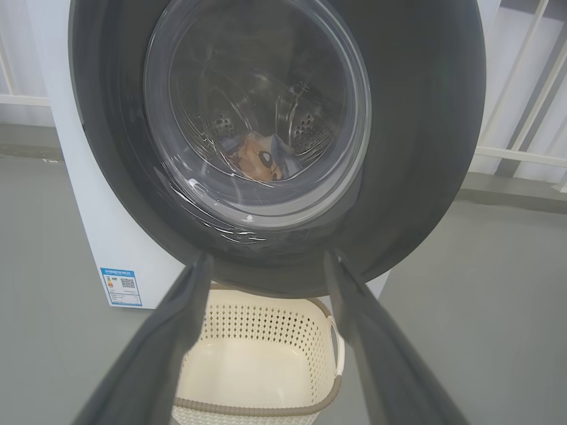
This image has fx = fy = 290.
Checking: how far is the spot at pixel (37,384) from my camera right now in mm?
454 millimeters.
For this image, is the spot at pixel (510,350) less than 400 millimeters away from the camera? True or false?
False.
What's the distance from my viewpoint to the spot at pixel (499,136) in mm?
1282 millimeters.
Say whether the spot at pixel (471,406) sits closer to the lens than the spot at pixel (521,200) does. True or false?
True.
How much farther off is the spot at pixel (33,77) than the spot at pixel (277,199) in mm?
444 millimeters.
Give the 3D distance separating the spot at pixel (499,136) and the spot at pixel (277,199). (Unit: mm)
1333 millimeters.
